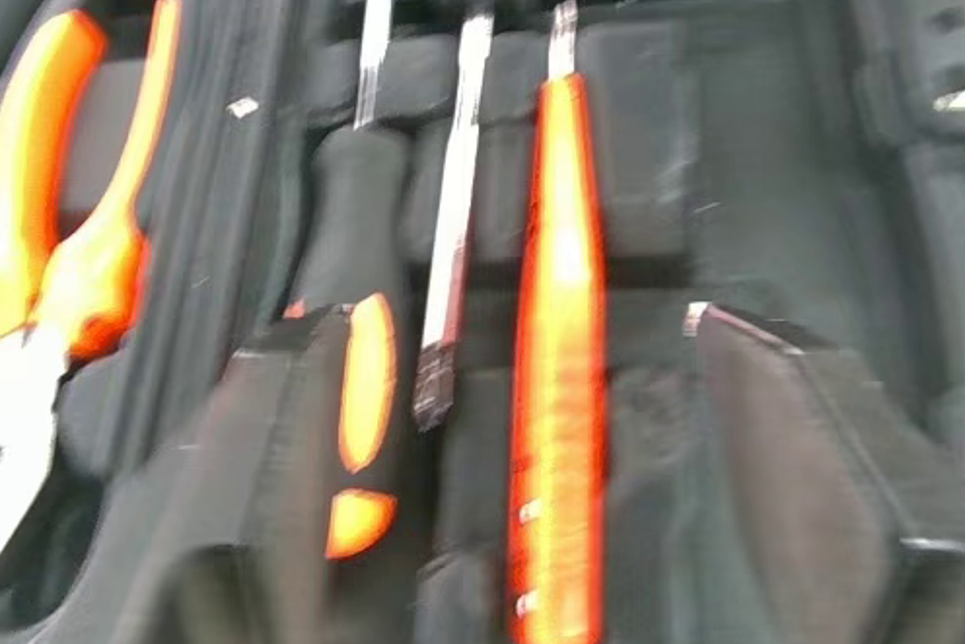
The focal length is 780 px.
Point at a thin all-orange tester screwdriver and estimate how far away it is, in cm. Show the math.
Pixel: (553, 366)
Edge pixels: (514, 365), (605, 367)
Apparent size = √((605 − 514)² + (367 − 365)²) = 91 px
Physical size ≈ 1.6 cm
Distance = focal length × physical size ÷ apparent size = 780 × 1.6 ÷ 91 = 13.7 cm
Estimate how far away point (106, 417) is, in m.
0.146
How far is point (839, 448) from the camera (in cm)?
8.6
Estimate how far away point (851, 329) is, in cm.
13.6
